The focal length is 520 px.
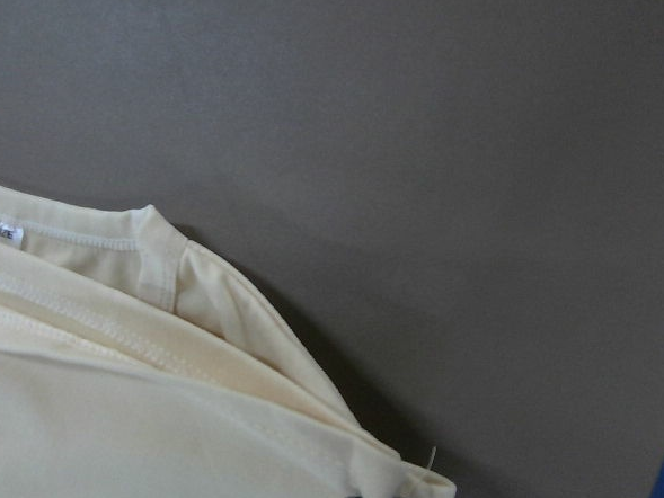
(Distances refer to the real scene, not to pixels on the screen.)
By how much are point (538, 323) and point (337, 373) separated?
75 mm

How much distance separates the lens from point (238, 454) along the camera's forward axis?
0.611 ft

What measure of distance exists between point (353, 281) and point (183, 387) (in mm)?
75

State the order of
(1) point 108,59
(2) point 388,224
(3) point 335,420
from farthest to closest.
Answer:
(1) point 108,59 > (2) point 388,224 > (3) point 335,420

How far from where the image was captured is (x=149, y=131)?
21.7cm

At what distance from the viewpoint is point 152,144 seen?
0.22m

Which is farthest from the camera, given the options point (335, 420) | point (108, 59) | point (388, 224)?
point (108, 59)

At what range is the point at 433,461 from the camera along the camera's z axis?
19.2 cm

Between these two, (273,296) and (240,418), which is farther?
(273,296)

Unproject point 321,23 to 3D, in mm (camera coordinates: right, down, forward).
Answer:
(-4, -86, 198)

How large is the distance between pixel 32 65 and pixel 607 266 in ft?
0.82

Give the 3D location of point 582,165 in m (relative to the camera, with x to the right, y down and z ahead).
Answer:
(0.085, -0.029, 0.178)

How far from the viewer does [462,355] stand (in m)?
0.19

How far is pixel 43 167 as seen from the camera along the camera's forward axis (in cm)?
23.0

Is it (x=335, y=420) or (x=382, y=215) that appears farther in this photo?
(x=382, y=215)

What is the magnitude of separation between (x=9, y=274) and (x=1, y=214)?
29mm

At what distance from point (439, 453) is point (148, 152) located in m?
0.17

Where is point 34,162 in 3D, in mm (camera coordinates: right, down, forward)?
(-132, -38, 231)

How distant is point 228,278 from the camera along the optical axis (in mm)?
201

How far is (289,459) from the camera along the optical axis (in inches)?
6.91

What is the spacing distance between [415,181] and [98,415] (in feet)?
0.51

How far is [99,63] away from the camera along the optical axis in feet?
0.73

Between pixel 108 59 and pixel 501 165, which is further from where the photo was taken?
pixel 108 59
